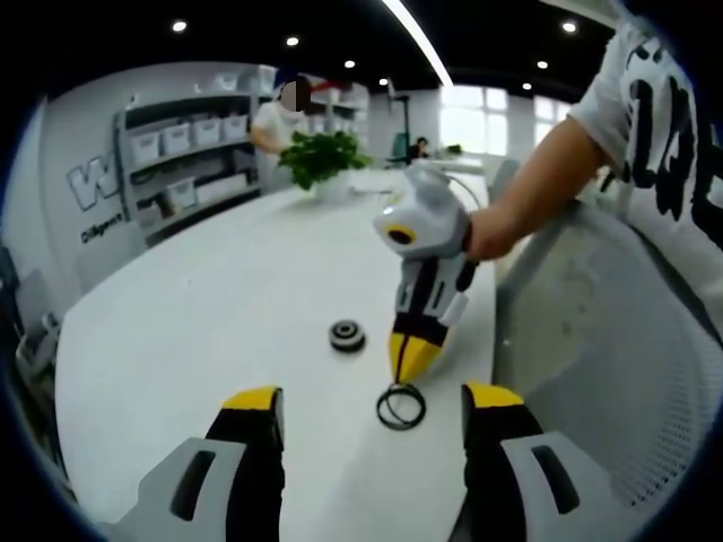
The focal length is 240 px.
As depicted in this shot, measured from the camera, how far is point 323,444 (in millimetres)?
173

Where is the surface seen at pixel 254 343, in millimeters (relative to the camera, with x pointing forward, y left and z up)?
(282, 150, -88)

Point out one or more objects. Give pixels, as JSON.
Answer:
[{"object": "rings", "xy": [401, 404]}]

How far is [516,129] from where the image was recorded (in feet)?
11.747

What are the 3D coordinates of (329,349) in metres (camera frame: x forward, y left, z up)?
(0.275, 0.048, -0.086)

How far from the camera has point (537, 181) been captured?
198mm

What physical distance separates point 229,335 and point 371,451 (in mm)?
245

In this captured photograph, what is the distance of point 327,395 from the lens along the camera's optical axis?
219 mm

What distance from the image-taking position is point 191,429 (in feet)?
0.535

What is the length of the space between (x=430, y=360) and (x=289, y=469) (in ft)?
0.534

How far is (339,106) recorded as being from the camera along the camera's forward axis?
3.232m

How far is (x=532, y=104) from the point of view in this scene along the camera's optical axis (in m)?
3.134

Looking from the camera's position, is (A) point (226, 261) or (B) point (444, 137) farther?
(B) point (444, 137)

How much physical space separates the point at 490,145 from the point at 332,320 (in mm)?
5314

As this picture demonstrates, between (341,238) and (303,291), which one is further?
(341,238)

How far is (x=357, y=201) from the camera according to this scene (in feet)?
2.974

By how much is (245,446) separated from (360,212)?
756 mm

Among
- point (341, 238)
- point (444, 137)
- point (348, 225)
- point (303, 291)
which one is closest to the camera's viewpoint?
point (303, 291)
